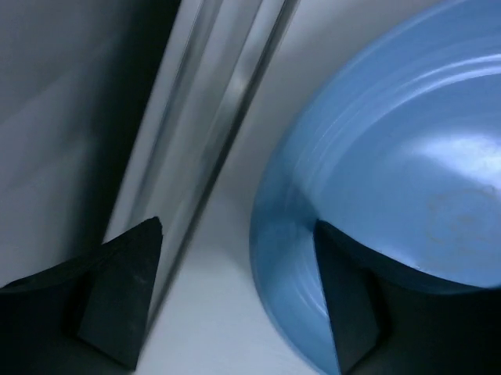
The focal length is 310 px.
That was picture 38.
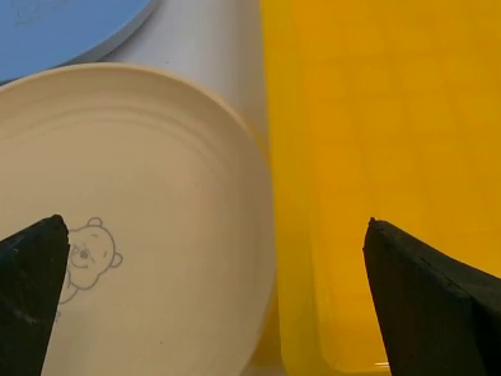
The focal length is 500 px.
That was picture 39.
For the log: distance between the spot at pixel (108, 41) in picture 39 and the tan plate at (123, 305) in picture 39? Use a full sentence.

distance from the spot at pixel (108, 41) in picture 39 to the tan plate at (123, 305) in picture 39 is roughly 15.7 centimetres

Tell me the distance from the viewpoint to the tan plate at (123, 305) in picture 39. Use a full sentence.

Looking through the camera, the tan plate at (123, 305) in picture 39 is about 22.5 centimetres away.

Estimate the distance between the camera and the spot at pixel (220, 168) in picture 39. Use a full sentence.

The spot at pixel (220, 168) in picture 39 appears at a camera distance of 25.5 centimetres.

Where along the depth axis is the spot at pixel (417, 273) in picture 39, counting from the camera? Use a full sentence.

The range from the camera to the spot at pixel (417, 273) in picture 39 is 10.7 centimetres.

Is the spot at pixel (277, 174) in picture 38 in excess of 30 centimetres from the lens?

No.

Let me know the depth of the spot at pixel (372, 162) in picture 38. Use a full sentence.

Seen from the camera, the spot at pixel (372, 162) in picture 38 lies at a depth of 13.6 centimetres.

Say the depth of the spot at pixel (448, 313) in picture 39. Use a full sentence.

The spot at pixel (448, 313) in picture 39 has a depth from the camera of 9.3 centimetres.

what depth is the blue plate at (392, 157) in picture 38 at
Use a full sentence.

The picture puts the blue plate at (392, 157) in picture 38 at a depth of 13.5 centimetres.

